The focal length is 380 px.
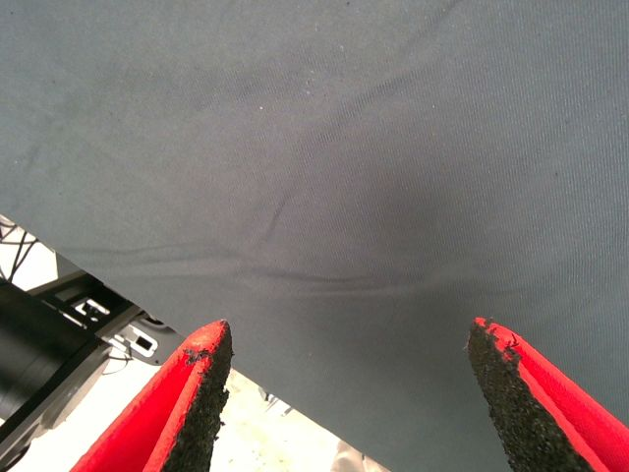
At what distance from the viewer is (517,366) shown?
77 mm

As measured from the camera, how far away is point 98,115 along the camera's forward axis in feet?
0.592

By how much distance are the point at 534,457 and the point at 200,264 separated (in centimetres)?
17.1

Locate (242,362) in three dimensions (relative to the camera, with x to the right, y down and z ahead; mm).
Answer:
(-44, 70, 223)

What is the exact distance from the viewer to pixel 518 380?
76 millimetres

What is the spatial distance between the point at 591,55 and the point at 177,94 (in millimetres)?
176

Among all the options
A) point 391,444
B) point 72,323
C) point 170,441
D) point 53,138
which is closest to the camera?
point 170,441

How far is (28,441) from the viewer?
423 mm

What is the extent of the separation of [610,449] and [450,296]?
0.134 metres

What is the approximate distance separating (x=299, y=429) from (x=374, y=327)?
4.818ft

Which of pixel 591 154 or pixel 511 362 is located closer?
pixel 511 362

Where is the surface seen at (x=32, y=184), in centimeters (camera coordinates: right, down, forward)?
(-15.0, -3.1, 19.7)

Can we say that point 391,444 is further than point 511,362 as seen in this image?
Yes

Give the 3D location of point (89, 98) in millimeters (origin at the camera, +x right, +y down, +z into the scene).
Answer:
(-108, -69, 178)

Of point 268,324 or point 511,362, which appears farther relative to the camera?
point 268,324

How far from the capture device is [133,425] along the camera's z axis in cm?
6.3

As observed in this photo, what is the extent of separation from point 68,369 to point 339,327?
0.387 meters

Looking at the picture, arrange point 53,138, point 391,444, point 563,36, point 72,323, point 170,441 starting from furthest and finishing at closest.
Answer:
point 72,323
point 391,444
point 53,138
point 563,36
point 170,441

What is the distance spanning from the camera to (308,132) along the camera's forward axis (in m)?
0.173

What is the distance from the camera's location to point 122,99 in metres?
0.176

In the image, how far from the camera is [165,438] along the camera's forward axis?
0.208ft

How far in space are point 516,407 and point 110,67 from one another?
0.201 m

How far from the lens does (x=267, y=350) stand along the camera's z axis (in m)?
0.217
